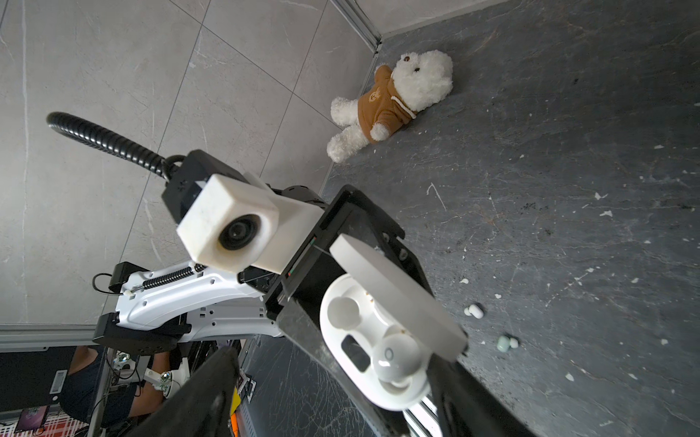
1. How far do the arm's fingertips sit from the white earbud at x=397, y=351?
2.6 centimeters.
